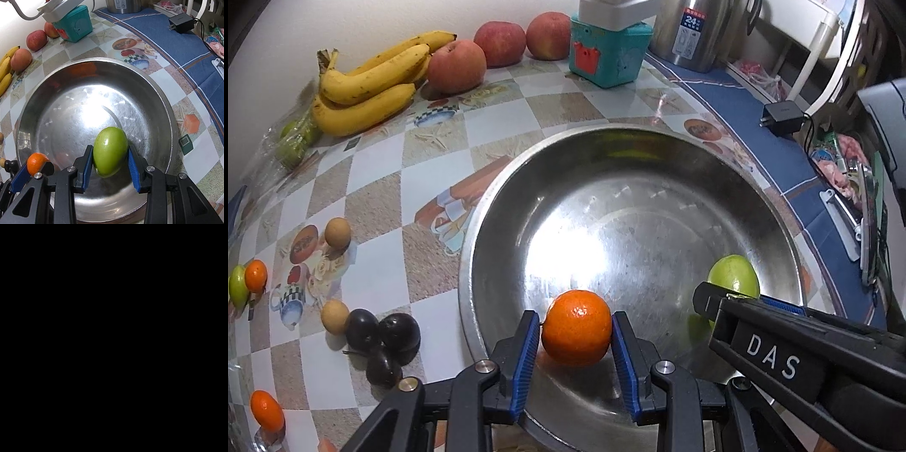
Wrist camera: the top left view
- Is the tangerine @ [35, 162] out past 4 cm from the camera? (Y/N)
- Y
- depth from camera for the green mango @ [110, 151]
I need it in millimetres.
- 99 mm
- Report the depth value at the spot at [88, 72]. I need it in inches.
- 6.4 in
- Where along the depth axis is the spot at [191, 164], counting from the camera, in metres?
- 0.113 m
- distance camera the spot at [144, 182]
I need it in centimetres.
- 6.5 cm
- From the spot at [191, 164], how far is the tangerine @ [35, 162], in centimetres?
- 20.8 cm
